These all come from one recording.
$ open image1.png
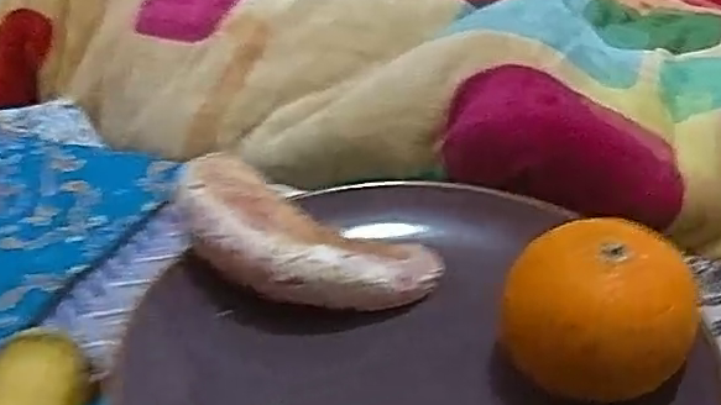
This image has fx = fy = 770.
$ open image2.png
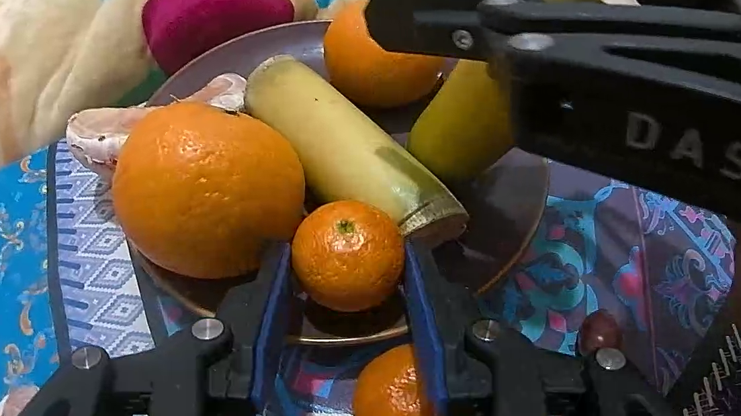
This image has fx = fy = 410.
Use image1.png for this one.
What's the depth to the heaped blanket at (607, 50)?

roughly 55.9 cm

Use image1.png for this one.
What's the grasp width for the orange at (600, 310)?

roughly 6.2 cm

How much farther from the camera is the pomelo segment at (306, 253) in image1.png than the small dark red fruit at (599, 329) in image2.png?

12.7 cm

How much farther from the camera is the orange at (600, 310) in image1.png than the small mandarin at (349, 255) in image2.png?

11.3 cm

